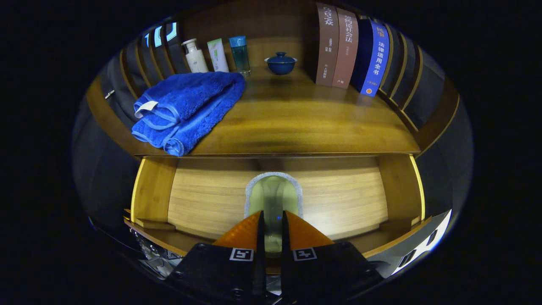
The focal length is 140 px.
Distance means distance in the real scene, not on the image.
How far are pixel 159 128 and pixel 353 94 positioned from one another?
35.4cm

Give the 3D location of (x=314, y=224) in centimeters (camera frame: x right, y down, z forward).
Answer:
(6.9, 13.2, 20.7)

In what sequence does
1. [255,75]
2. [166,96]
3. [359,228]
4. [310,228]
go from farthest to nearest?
[255,75], [359,228], [166,96], [310,228]

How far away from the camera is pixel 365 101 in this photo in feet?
0.705

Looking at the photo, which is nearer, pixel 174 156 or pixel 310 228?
pixel 310 228

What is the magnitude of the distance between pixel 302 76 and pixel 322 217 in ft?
1.129

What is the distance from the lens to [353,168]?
0.248 meters

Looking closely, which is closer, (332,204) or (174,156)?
(174,156)

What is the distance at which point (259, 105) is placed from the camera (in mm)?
210

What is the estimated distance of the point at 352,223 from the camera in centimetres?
19.8

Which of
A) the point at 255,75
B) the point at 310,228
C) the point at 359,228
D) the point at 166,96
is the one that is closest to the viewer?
the point at 310,228

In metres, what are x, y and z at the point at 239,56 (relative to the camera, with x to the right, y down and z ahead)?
(-0.079, -0.264, 0.221)

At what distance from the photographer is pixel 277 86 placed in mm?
245

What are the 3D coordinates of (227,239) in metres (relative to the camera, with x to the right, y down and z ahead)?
(-0.034, 0.067, 0.079)

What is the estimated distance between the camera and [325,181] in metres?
0.241

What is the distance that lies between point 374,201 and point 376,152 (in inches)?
5.45

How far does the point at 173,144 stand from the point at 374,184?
350 millimetres

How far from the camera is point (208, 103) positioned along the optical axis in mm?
175

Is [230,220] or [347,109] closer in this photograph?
[347,109]

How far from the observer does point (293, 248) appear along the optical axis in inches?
2.70

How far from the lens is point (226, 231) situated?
0.686 ft

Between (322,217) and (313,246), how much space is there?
0.534ft

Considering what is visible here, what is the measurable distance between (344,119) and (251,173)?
195mm
